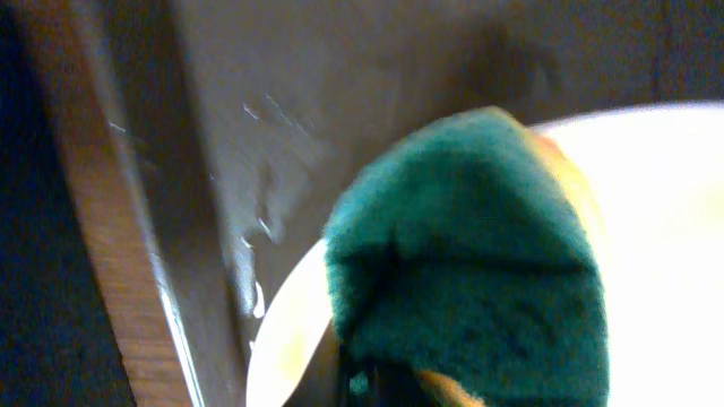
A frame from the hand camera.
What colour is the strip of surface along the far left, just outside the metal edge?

It is brown.

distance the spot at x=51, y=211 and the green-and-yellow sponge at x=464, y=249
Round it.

roughly 14 cm

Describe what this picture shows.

A blurry close-up shows a green and yellow sponge held over a round white dish, with a wet grey metal surface beside it that looks like a sink.

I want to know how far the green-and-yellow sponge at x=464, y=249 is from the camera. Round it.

roughly 9 cm

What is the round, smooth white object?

A white plate or dish.

